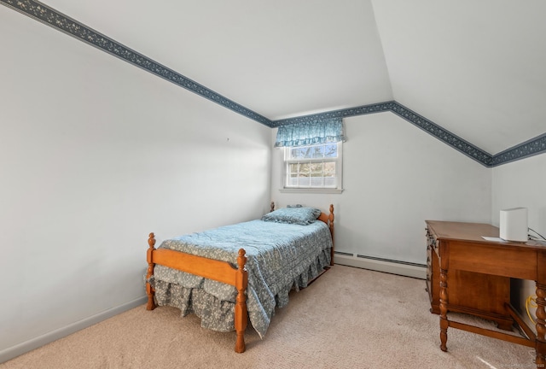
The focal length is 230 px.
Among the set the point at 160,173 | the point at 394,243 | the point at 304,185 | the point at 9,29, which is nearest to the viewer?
the point at 9,29

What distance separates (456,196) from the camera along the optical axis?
2.90 m

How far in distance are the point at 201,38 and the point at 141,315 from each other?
8.29 feet

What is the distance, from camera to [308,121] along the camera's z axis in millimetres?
3949

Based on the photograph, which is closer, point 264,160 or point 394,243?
point 394,243

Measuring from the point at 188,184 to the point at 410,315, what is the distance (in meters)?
2.69

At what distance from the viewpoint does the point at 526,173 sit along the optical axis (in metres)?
1.94

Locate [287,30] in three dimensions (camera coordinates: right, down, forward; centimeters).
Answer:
(11, -124, 185)

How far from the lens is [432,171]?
3.04 meters

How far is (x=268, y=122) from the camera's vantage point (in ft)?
13.9

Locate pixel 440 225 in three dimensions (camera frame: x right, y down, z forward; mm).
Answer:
(1782, 431, 2432)

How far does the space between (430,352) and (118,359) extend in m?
2.17

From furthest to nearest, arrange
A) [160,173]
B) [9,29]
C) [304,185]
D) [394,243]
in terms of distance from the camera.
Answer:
[304,185], [394,243], [160,173], [9,29]

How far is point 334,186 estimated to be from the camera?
12.3ft

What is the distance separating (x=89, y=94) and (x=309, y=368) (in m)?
2.70

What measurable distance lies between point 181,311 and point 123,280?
0.65m

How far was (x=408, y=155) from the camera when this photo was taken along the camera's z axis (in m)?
3.17

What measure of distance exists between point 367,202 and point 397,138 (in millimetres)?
993

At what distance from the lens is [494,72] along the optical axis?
4.84 feet

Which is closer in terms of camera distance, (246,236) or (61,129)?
(61,129)

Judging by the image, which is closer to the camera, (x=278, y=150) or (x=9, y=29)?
(x=9, y=29)

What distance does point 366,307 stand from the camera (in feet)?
7.43

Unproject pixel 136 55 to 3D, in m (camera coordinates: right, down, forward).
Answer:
(-1.34, -1.27, 2.25)
